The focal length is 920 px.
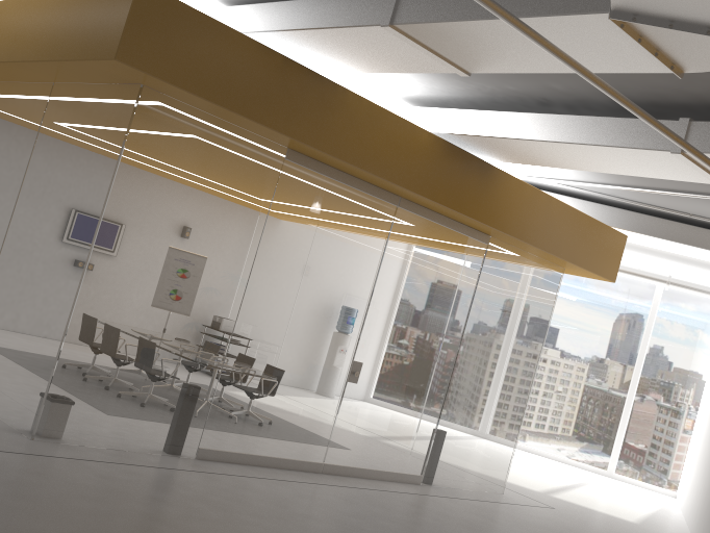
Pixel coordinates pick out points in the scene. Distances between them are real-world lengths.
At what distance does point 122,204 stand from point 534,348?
6533 mm

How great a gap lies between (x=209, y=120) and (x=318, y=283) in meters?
2.20

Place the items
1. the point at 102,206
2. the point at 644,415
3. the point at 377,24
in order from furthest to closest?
the point at 644,415 → the point at 102,206 → the point at 377,24

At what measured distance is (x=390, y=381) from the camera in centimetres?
1102

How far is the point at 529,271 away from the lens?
40.8ft

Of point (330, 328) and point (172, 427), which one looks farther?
point (330, 328)

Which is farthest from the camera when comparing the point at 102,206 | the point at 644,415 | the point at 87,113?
the point at 644,415

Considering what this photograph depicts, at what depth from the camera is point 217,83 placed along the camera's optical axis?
27.3 ft

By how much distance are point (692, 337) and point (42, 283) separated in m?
14.7

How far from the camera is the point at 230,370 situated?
9.49 m

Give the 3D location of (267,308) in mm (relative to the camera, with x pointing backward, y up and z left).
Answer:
(-9674, -439, 911)

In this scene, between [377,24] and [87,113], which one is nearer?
[377,24]

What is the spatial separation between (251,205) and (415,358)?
3.13 m

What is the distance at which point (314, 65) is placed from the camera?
9245 mm

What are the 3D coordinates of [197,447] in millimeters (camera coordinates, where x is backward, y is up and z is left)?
(-9353, -1810, 1575)

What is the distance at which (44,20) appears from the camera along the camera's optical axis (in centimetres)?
896

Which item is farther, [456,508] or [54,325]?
[456,508]

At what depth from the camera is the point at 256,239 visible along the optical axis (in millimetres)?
9444

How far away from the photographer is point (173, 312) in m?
8.95

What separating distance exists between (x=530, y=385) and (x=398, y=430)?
2.52 m

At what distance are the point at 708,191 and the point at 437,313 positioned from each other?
3.68 meters

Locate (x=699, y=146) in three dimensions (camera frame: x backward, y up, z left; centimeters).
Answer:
(-795, 106, -302)

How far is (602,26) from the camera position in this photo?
19.8 ft
